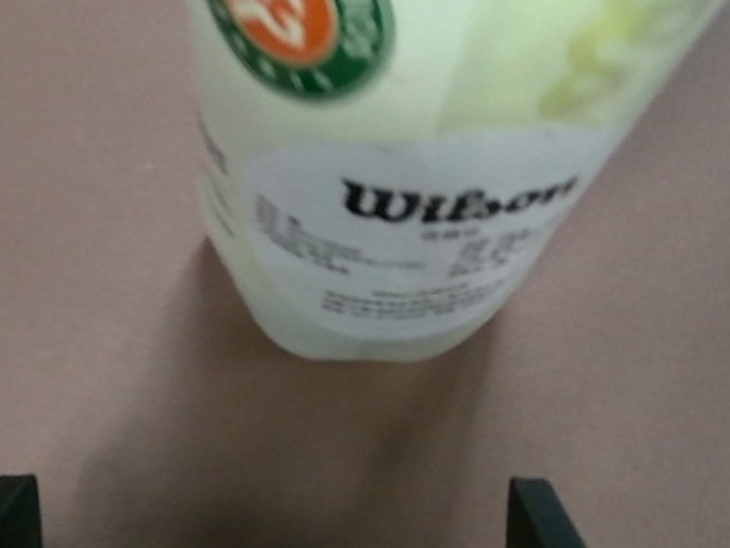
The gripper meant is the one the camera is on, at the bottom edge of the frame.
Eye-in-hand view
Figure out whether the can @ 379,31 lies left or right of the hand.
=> With respect to the fingers, the can @ 379,31 is located on the right.
